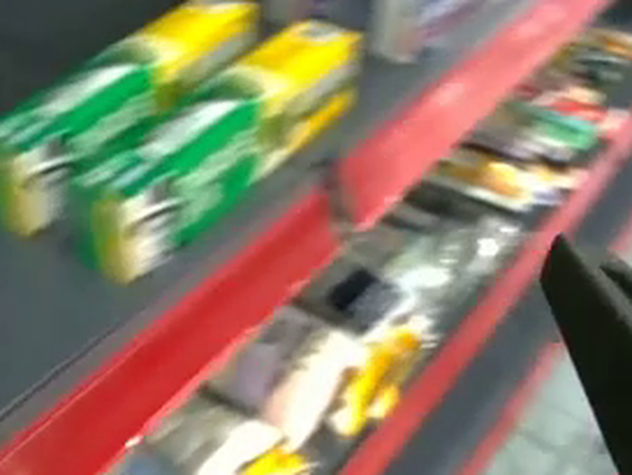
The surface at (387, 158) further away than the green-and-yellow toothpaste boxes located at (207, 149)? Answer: yes
